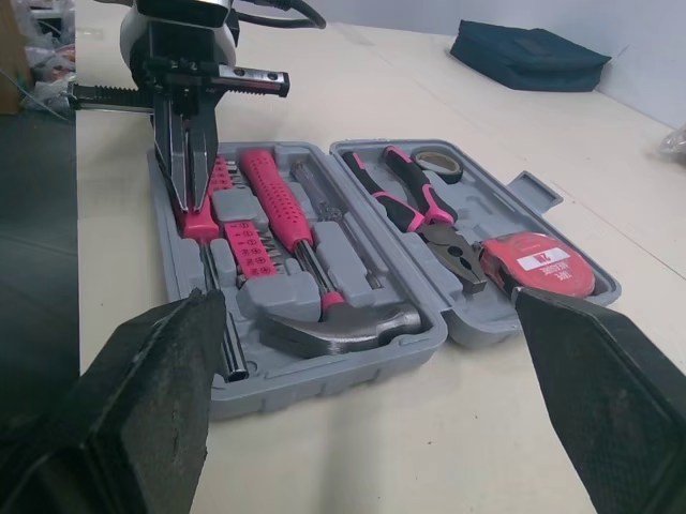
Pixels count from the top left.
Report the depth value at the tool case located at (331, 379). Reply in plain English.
Roughly 17.1 centimeters.
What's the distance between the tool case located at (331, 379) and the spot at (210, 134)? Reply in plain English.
roughly 15.4 centimeters
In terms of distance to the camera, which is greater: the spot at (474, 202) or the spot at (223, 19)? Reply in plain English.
The spot at (474, 202) is further.
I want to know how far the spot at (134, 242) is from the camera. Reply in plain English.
Roughly 22.8 centimeters.
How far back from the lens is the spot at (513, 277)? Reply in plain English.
The depth is 23.8 centimeters.
